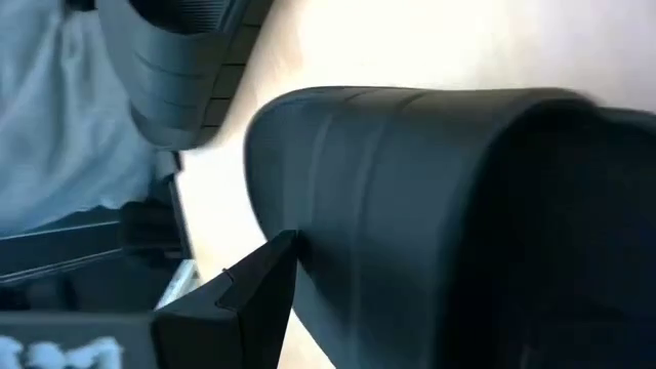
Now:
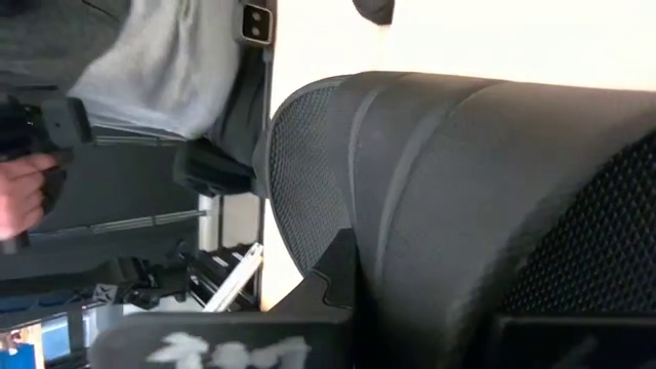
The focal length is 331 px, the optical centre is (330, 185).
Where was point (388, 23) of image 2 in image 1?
out of view
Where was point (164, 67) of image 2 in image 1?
[56, 105]
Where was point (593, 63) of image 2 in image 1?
out of view
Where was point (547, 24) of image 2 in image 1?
out of view
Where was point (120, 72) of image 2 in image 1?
out of view
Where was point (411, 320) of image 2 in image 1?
on the gripper
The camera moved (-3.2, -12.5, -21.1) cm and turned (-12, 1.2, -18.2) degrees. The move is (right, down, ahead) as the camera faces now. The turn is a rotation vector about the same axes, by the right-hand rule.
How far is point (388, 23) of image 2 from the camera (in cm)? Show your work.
In image 1: out of view, so can't triangulate
Depth by eye: about 31.5 cm
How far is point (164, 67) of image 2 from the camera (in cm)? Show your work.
In image 1: (56, 105)
Lens distortion: small
Corrected for the turn = (56, 105) rotated by (12, -1.2, 18.2) degrees = (69, -72)
Disparity in y = -72 - 67 = -139 px
Pixels from centre = -72 - 185 = -257 px
Depth = (focal length * move down - pixels from centre * move ahead) / disparity = (331 * (-12.5) - (-257) * (-21.1)) / (-139) = (-4137.5 - 5422.7) / (-139) = -9560.2 / (-139) = 68.8 cm
